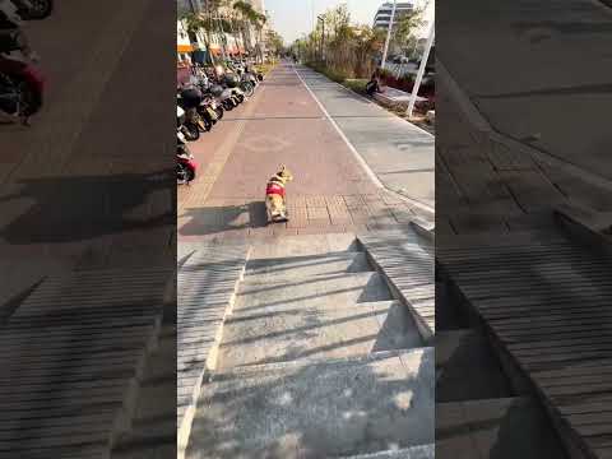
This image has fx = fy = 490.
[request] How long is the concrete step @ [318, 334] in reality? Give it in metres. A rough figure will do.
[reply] Approximately 1.70 metres.
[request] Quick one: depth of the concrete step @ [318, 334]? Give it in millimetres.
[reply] That's 4317 millimetres.
